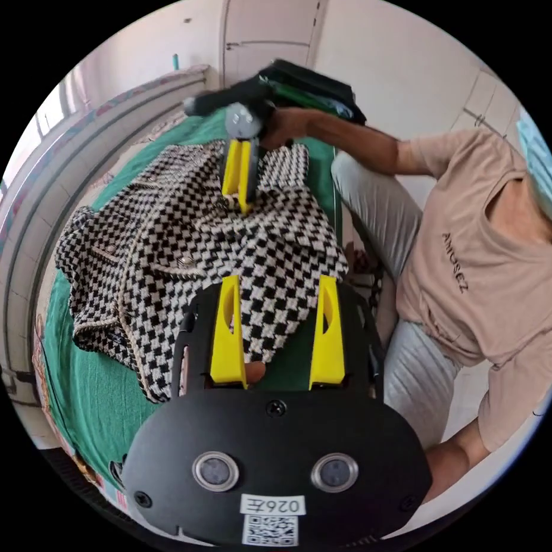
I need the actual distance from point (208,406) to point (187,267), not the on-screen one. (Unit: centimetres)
29.7 cm.
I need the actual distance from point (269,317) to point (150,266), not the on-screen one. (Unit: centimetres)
24.9 cm.
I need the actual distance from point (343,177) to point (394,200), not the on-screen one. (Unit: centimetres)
15.9 cm.
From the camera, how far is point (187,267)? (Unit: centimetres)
29.6 cm.
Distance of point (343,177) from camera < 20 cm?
No.
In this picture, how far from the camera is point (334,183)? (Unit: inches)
17.3 in.
